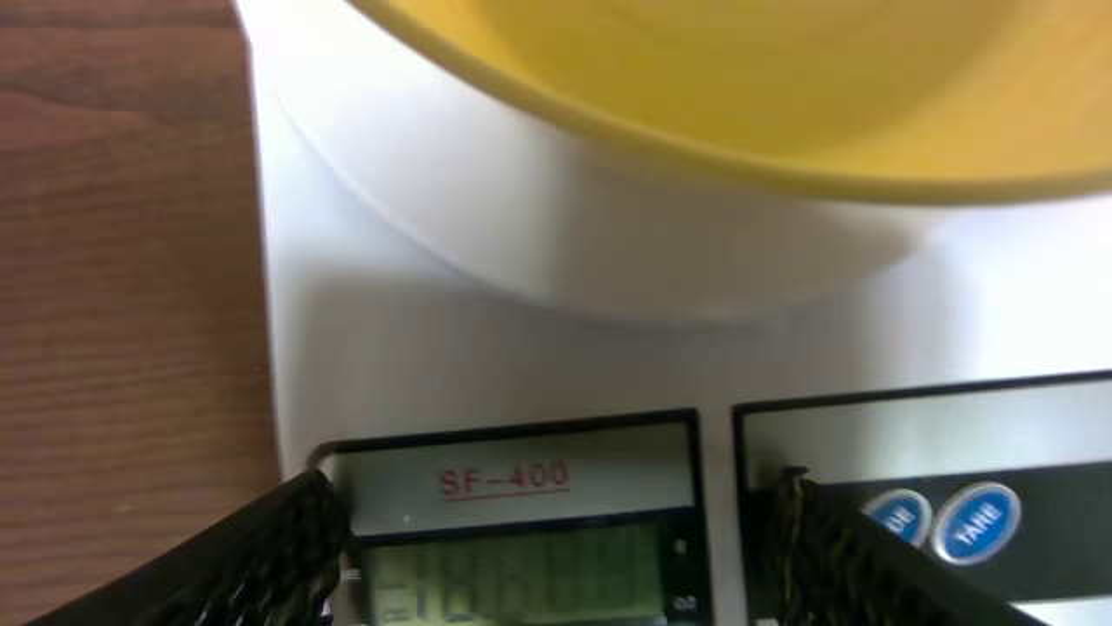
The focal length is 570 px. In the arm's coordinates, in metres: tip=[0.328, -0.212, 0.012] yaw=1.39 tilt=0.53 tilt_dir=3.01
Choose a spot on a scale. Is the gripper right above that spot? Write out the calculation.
Scale: pixel (523, 331)
Spot straight below the gripper: (555, 510)
Error right in the picture ≈ -0.006 m
Error up in the picture ≈ 0.030 m
Picture right, in the arm's axes = (cos(yaw), sin(yaw)) = (cos(1.39), sin(1.39)) = (0.180, 0.984)
Picture up, in the arm's axes = (-sin(yaw), cos(yaw)) = (-0.984, 0.180)
Move = error right × picture right + error up × picture up = -0.006 × (0.180, 0.984) + 0.030 × (-0.984, 0.180) = (-0.031, -0.001) m
Goal = tip + move = (0.328, -0.212) + (-0.031, -0.001) = (0.297, -0.213) m
Distance to move = √((-0.031)² + (-0.001)²) = 0.031 m
Lined up (within 0.02 m)? 0.031 ≥ 0.02, so no
